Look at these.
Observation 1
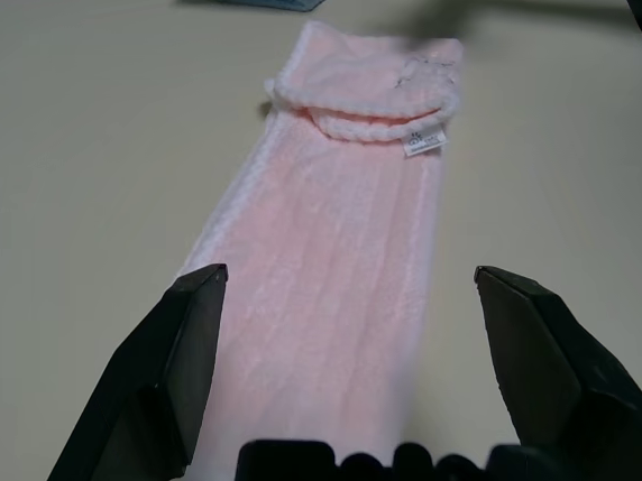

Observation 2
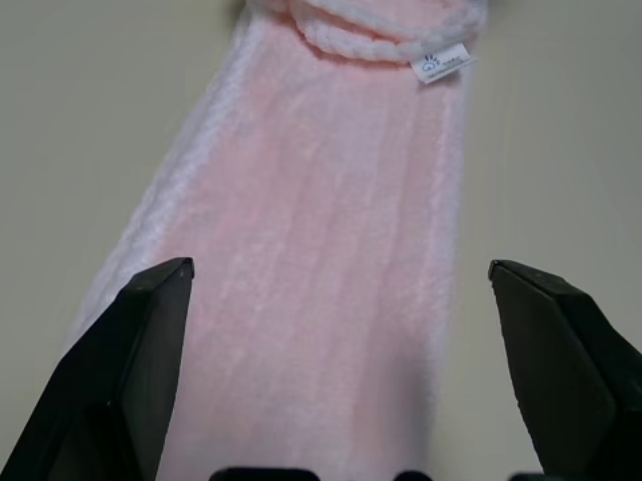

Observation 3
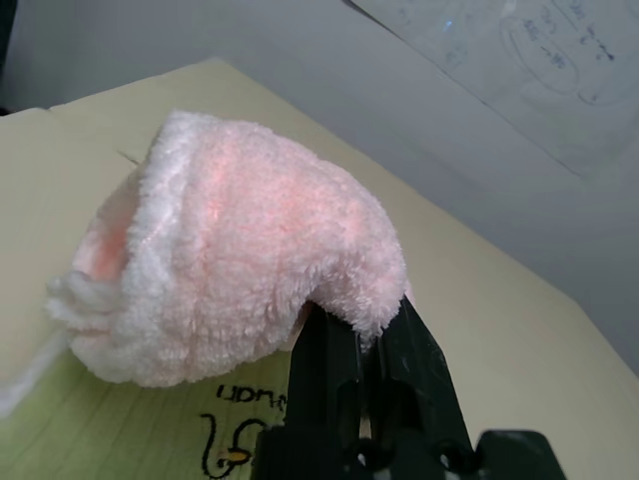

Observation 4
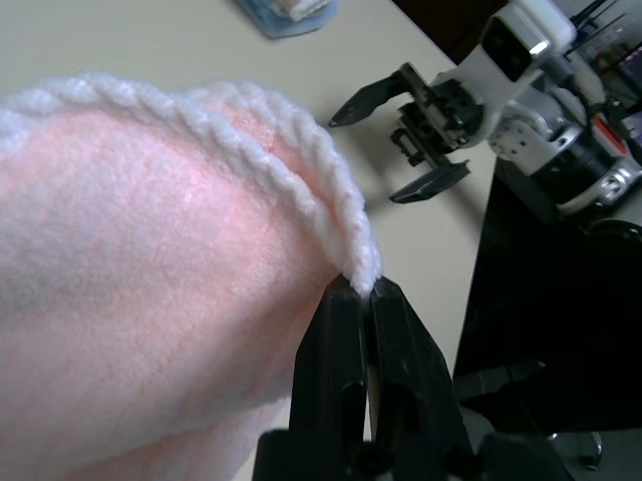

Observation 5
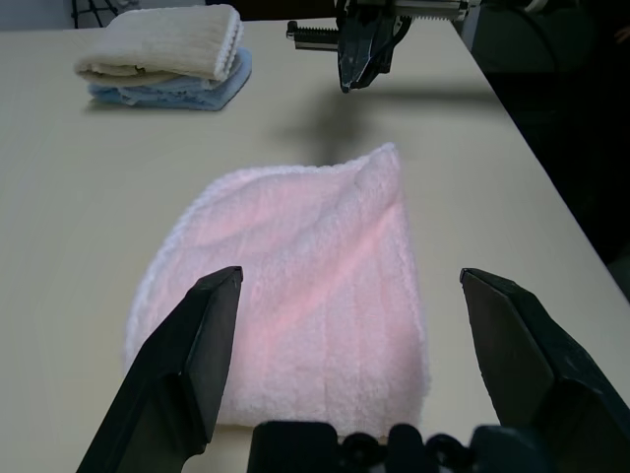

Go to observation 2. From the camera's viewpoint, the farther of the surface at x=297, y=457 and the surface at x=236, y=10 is the surface at x=236, y=10.
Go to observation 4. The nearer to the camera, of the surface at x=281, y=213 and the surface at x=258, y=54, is the surface at x=281, y=213.
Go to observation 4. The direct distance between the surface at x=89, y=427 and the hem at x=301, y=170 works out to 11cm.
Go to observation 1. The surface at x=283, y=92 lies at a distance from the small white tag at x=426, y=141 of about 10cm.
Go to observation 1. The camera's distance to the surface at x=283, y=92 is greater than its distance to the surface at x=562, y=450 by 22cm.
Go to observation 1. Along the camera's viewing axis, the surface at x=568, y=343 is 8cm out.
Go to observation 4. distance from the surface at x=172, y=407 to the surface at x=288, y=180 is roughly 8cm
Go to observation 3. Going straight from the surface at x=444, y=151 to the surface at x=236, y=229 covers 123cm.
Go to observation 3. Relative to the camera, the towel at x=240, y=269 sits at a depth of 8cm.
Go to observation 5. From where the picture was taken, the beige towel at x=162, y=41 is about 40cm away.
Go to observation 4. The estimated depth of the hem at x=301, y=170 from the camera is 13cm.
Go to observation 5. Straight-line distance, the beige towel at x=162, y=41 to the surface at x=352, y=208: 32cm.
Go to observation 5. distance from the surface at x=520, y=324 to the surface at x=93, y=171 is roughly 37cm
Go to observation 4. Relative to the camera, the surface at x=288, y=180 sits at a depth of 13cm.
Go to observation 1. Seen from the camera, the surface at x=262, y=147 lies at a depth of 29cm.
